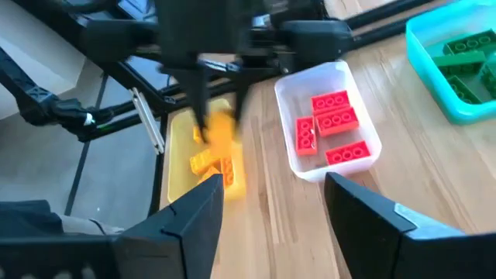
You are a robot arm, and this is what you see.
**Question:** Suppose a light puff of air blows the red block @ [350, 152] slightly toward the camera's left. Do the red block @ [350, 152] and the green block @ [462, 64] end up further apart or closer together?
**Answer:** further apart

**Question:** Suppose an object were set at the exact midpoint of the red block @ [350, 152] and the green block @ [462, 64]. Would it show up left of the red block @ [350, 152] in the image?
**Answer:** no

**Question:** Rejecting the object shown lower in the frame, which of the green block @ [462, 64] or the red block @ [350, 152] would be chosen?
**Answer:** the green block

